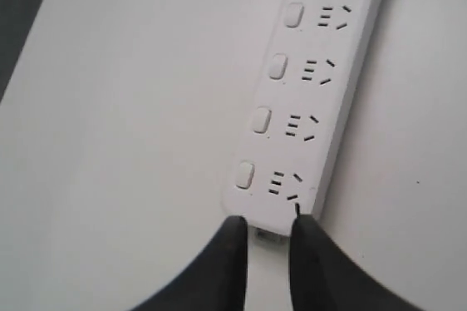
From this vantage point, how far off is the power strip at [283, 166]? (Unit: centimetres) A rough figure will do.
27
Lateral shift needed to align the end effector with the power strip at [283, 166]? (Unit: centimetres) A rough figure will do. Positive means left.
-1
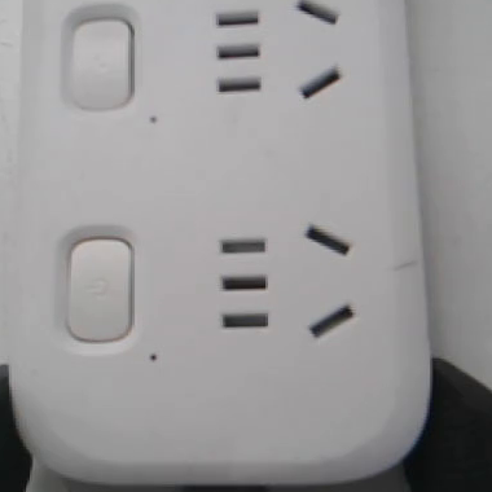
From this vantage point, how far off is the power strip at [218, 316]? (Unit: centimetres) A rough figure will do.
9
